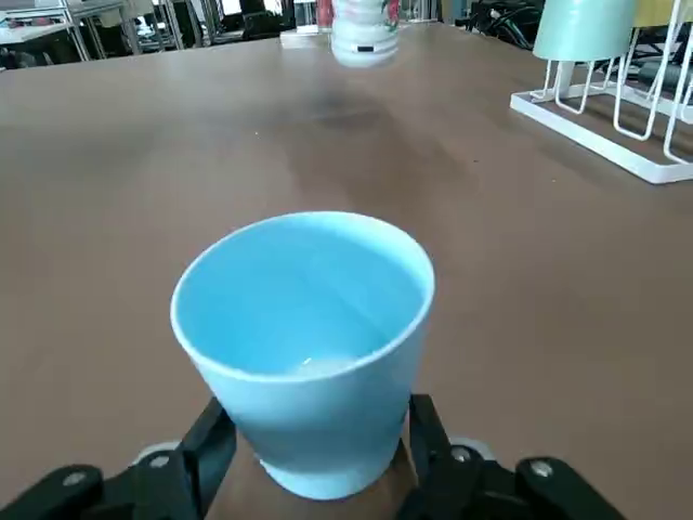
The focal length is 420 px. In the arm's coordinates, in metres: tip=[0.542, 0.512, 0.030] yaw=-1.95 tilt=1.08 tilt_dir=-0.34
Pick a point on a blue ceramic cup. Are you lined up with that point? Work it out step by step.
Blue ceramic cup: pixel (299, 314)
Spot straight below the gripper: (331, 446)
Offset right in the image ≈ -0.009 m
Offset up in the image ≈ 0.025 m
Image right, in the arm's axes = (cos(yaw), sin(yaw)) = (cos(-1.95), sin(-1.95)) = (-0.370, -0.929)
Image up, in the arm's axes = (-sin(yaw), cos(yaw)) = (0.929, -0.370)
Move = offset right · image right + offset up · image up = -0.009 · (-0.370, -0.929) + 0.025 · (0.929, -0.370) = (0.027, -0.001) m
Goal = tip + move = (0.542, 0.512) + (0.027, -0.001) = (0.569, 0.511) m
Distance to move = √(0.027² + (-0.001)²) = 0.027 m
Lined up (within 0.02 m)? 0.027 ≥ 0.02, so no
